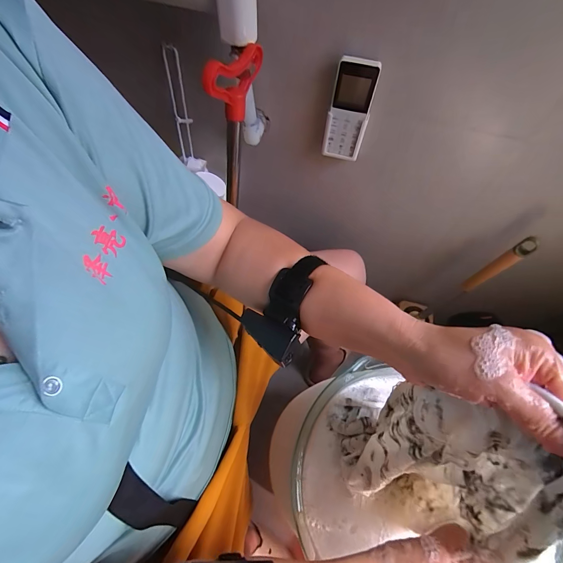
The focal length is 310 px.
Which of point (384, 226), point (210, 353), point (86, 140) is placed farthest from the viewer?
point (384, 226)

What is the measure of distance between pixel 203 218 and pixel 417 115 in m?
0.35

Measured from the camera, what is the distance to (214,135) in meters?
0.58

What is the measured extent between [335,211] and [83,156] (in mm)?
566

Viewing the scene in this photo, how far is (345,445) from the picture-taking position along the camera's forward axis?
45.6 centimetres

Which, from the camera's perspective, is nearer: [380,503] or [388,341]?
[388,341]

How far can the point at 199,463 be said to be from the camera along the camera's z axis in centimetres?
35.5

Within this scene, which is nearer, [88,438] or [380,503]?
[88,438]

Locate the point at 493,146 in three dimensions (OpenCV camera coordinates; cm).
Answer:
(31.8, -20.2, 46.3)

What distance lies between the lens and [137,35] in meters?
0.42

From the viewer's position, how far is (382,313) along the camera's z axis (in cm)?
26.2

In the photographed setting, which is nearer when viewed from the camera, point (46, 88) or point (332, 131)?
point (46, 88)

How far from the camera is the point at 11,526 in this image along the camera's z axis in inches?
6.64

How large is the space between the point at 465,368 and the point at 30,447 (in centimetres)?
27.4

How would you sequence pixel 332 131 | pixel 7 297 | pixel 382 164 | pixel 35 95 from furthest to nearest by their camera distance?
pixel 382 164
pixel 332 131
pixel 35 95
pixel 7 297

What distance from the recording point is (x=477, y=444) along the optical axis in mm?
241

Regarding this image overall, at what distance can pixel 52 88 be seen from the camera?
18.1cm

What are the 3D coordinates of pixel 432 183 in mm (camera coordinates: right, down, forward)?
(271, -177, 556)

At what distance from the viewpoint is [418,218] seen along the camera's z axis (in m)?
0.64

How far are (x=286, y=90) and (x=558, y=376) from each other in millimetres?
473

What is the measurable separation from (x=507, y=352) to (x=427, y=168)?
0.41 m

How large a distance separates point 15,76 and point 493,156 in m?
0.57

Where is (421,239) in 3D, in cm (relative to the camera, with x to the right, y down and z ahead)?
(31.2, -9.3, 68.8)
